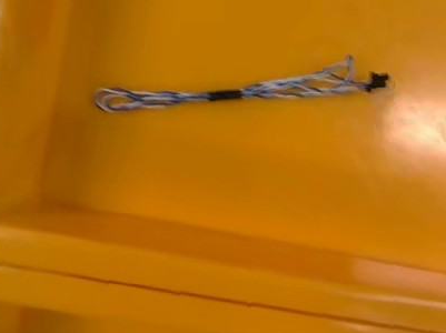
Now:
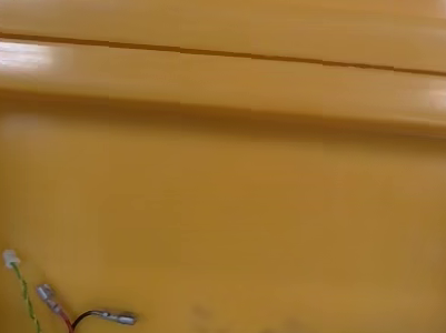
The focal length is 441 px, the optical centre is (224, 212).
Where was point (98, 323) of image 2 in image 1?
out of view
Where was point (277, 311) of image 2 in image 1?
out of view
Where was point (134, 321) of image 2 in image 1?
out of view
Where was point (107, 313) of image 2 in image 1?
out of view
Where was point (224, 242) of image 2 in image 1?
out of view
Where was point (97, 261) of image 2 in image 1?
out of view
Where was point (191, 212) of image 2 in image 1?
out of view
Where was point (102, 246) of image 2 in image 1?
out of view
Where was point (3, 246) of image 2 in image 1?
out of view
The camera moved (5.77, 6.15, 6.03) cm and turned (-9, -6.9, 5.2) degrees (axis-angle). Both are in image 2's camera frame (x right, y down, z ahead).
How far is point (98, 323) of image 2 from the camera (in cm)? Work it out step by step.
In image 1: out of view, so can't triangulate
Depth by eye ≈ 22.6 cm
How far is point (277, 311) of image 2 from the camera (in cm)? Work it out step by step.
In image 1: out of view, so can't triangulate
Depth by eye ≈ 22.5 cm
